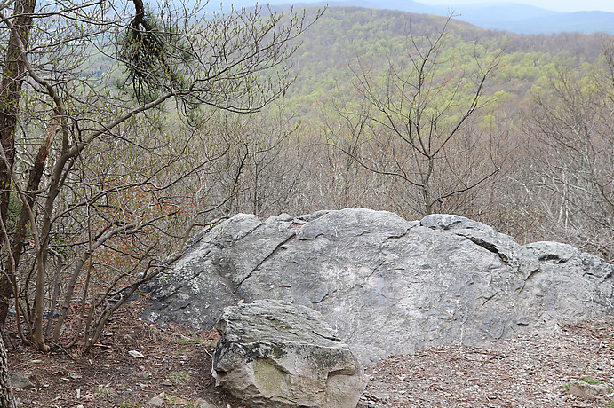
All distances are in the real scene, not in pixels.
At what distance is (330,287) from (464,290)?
1559mm

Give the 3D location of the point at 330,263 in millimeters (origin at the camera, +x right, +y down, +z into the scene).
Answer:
(277, 730, 6524)

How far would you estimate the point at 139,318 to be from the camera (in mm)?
5768

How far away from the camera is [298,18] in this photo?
194 inches

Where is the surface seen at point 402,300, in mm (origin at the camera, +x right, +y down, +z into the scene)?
(1097, 1116, 6251)

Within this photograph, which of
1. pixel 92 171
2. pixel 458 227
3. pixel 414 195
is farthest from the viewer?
pixel 414 195

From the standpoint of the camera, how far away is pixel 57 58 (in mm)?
4121

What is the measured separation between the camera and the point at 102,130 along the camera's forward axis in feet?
12.2

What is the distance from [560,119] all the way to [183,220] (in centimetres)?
1255

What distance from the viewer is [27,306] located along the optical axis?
4331mm

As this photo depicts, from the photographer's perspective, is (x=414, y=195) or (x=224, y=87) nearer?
(x=224, y=87)

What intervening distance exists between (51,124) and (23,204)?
691 mm

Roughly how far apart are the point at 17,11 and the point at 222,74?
1661 millimetres

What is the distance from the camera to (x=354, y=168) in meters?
13.2

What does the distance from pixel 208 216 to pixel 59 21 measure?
5.84 meters

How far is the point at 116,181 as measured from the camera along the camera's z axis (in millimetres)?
4433

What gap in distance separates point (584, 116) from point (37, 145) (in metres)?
13.4

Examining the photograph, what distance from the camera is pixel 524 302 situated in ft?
21.1

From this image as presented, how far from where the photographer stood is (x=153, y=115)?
509cm

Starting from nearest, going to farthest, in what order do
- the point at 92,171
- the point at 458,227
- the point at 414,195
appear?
the point at 92,171
the point at 458,227
the point at 414,195

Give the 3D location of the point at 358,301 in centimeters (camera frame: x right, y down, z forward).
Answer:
(59, 113, 624)

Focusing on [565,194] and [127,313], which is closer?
[127,313]

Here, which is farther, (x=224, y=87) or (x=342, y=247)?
(x=342, y=247)
